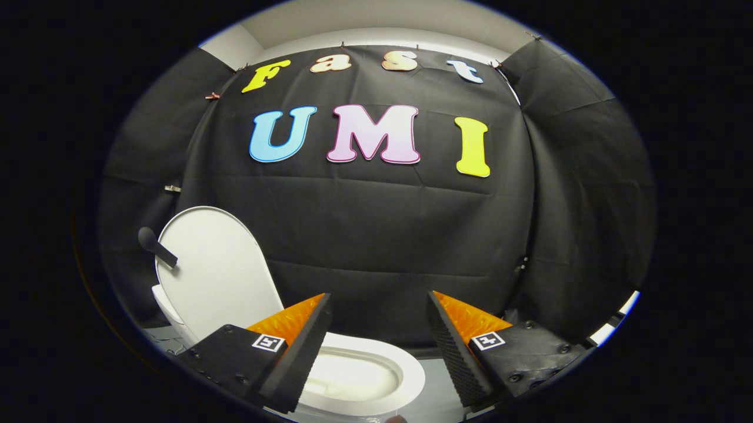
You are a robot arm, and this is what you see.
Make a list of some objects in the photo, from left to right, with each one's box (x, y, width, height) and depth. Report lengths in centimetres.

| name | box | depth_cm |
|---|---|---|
| black curtain | [177, 46, 357, 302] | 70.5 |
| blue letter U | [249, 106, 67, 56] | 68.7 |
| purple letter M | [326, 105, 95, 59] | 69.7 |
| yellow letter I | [455, 117, 35, 60] | 70.0 |

